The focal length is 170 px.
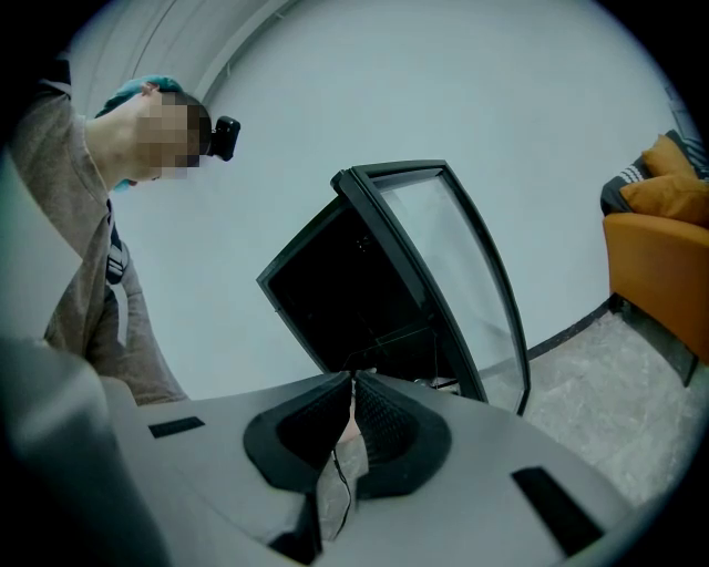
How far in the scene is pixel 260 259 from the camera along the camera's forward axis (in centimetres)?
87.9

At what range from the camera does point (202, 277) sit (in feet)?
2.699

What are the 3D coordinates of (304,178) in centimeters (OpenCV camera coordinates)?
(-23.6, -50.4, 69.1)

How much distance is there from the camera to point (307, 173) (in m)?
0.679

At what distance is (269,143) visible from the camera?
67.0 centimetres

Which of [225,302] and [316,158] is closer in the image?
[316,158]

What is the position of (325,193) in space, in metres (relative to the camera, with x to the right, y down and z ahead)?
(-0.130, -0.415, 0.686)

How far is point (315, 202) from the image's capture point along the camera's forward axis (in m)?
0.710

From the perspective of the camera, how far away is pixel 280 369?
36.11 inches

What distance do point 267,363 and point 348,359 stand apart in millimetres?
657

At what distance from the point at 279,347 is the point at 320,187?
90.1 cm

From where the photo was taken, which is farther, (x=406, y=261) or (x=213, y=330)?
(x=213, y=330)

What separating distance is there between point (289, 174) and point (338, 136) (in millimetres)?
292

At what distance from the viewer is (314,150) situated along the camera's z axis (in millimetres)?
636

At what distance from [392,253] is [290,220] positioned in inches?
27.86

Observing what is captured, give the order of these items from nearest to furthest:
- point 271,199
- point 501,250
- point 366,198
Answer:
point 366,198 → point 501,250 → point 271,199

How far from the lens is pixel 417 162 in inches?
11.25
